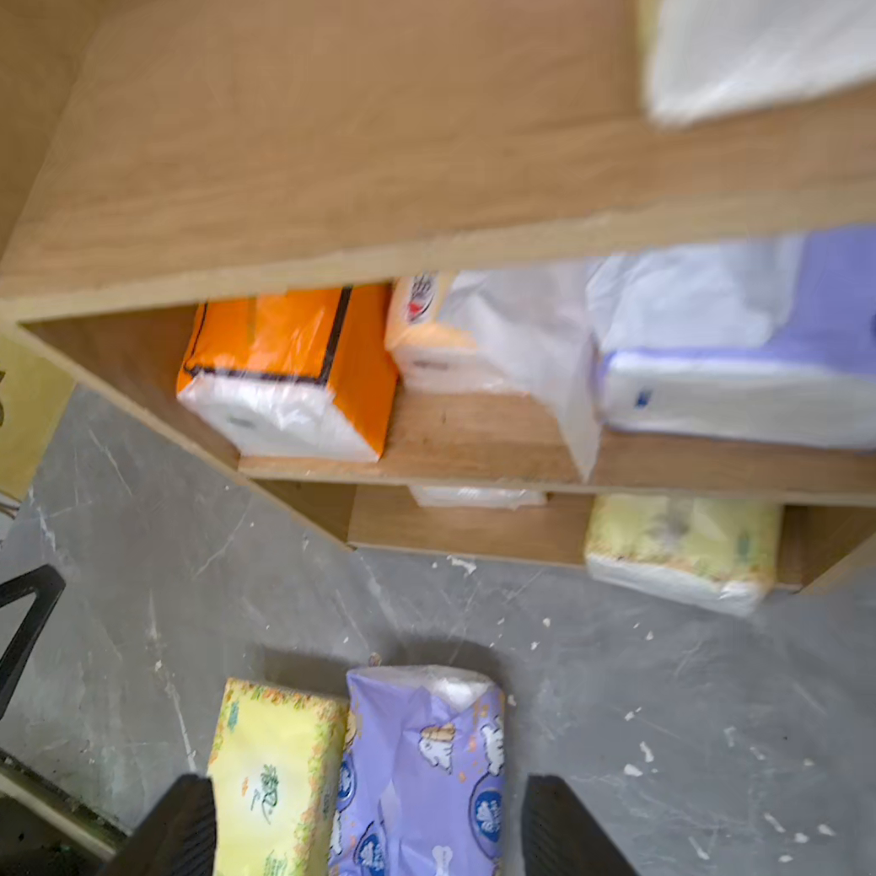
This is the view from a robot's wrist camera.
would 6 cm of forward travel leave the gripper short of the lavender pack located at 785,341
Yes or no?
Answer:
yes
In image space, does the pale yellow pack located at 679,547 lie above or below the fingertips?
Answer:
above
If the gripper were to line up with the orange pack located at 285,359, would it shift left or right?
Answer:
left
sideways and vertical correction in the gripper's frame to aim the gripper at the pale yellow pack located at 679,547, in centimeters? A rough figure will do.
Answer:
18 cm to the right / 8 cm down
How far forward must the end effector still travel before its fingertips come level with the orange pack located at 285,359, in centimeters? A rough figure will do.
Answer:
18 cm
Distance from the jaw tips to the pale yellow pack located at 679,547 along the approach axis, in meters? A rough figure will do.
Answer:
0.21 m
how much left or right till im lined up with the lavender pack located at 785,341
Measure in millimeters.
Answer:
136 mm to the right
